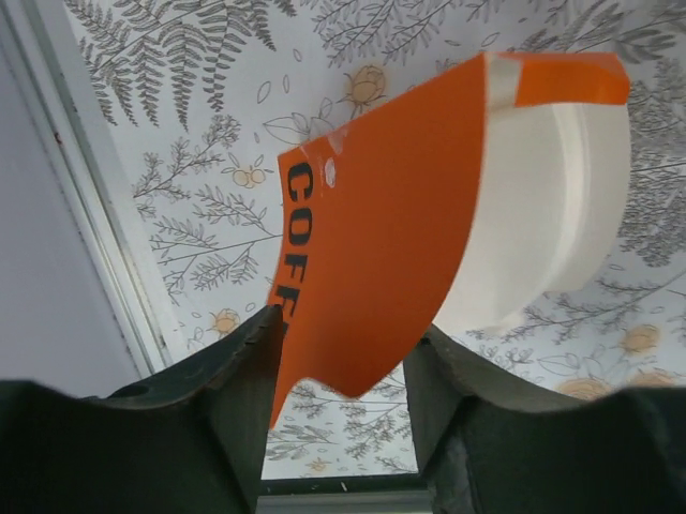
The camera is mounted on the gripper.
Need the farther of point (532, 377) and point (628, 18) from the camera.
[A] point (628, 18)
[B] point (532, 377)
-> B
Compute the depth of point (407, 365) in camera coordinates.
[A] 60.9 cm
[B] 133.1 cm
[C] 27.9 cm
[D] 12.7 cm
-> D
Which lies at the greater depth: point (354, 57) or point (220, 379)?
[A] point (220, 379)
[B] point (354, 57)
-> B
What's the distance to point (105, 44) from the camera position?
[A] 22.5 cm
[B] 10.4 cm
-> A
Report the point-to-point distance between point (227, 321) and point (407, 365).
[A] 18.3 cm
[B] 10.6 cm
-> A
What is the depth value of point (227, 321)?
[A] 19.7 cm
[B] 28.2 cm
[C] 40.2 cm
-> B
What's the as-the-crow-flies distance from point (220, 379) to point (105, 44)?
[A] 10.7 cm
[B] 22.8 cm
-> B
